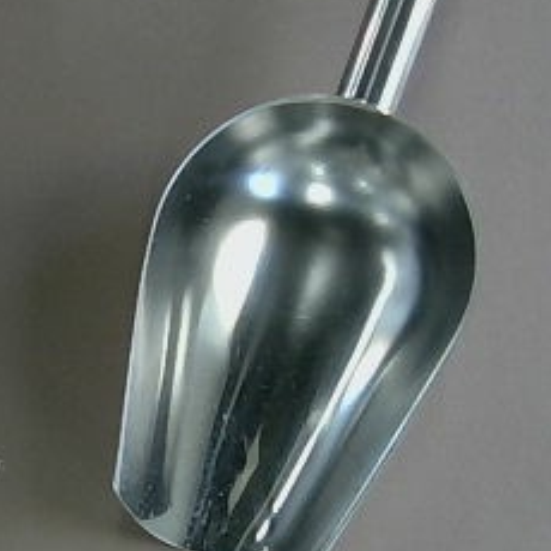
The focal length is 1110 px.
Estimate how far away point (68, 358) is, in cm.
36.4
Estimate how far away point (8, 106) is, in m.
0.36
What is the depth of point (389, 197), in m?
0.33
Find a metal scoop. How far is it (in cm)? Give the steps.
Position in the image: (307, 281)
Edge pixels: (178, 170), (469, 228)
Apparent span = sqrt((469 - 178)**2 + (228 - 170)**2) = 297 px
Physical span ~ 8.6 cm
Depth = focal length * physical span / apparent span = 1110 * 8.6 / 297 = 32.1 cm
